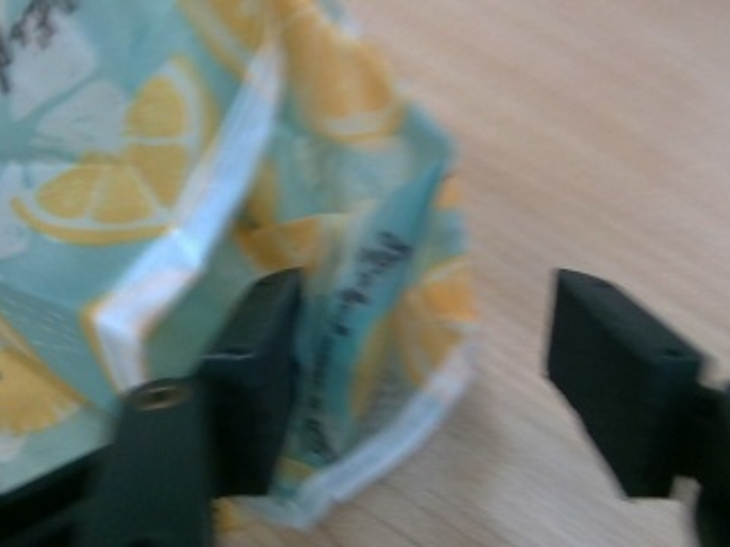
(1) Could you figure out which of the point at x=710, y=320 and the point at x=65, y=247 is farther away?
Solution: point at x=710, y=320
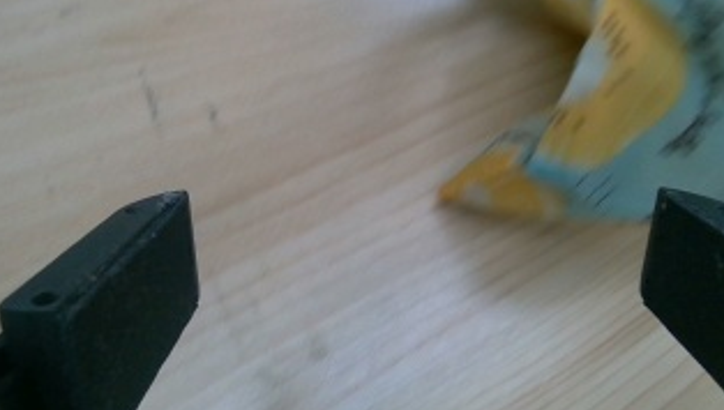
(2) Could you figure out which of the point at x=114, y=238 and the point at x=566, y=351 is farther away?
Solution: point at x=566, y=351
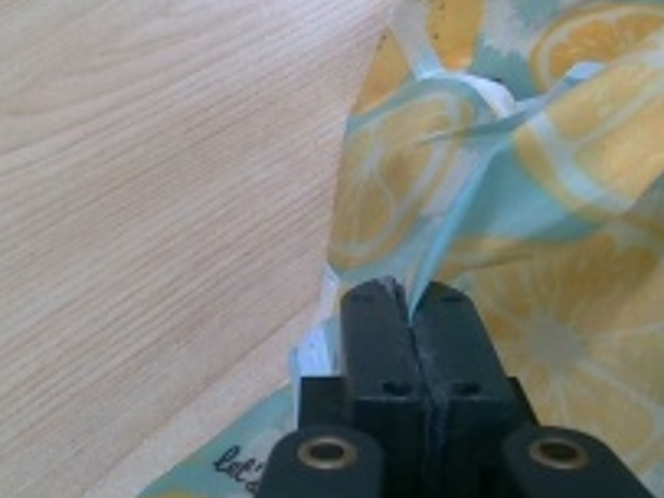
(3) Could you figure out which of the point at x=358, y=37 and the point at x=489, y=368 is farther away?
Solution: point at x=358, y=37
